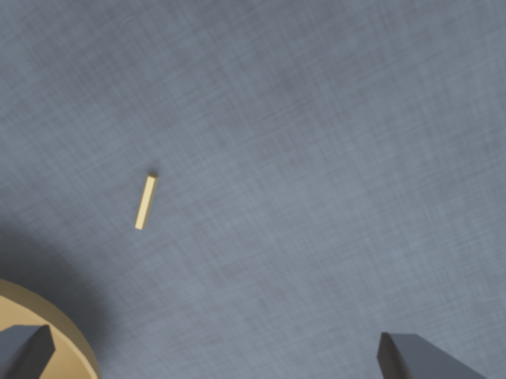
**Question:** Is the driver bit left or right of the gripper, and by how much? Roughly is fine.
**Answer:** About 4cm left.

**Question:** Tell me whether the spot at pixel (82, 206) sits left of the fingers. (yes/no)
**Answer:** Yes

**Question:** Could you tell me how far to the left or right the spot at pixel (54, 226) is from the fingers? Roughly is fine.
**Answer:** Estimate: 10cm left.

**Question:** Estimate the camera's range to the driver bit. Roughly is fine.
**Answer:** It's roughly 20cm from the lens.

